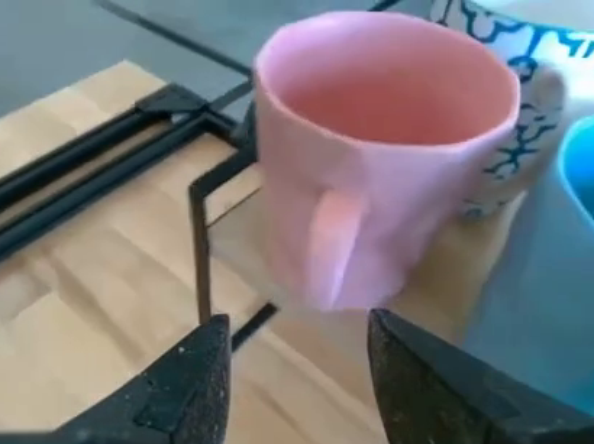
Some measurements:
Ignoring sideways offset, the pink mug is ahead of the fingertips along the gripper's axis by 0.043 metres.
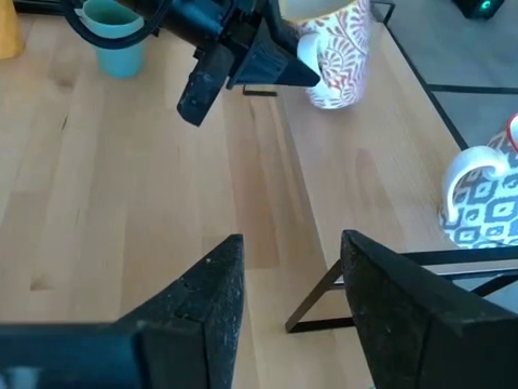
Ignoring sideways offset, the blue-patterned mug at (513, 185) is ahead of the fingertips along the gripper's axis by 0.140 metres.
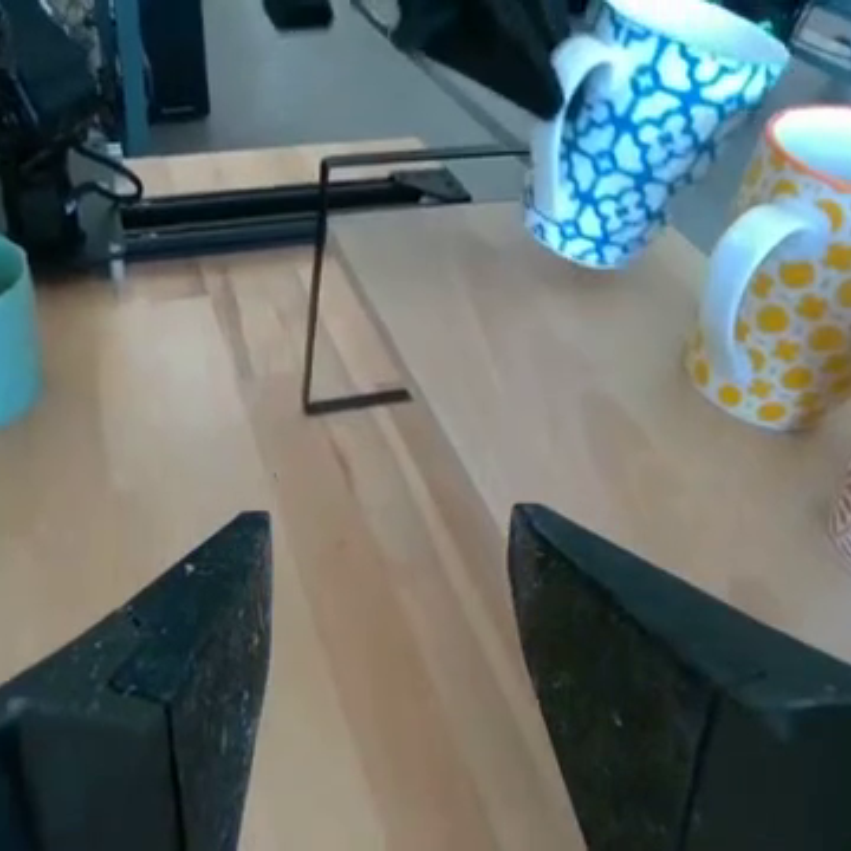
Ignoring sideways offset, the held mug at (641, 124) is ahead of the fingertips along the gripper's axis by 0.241 metres.
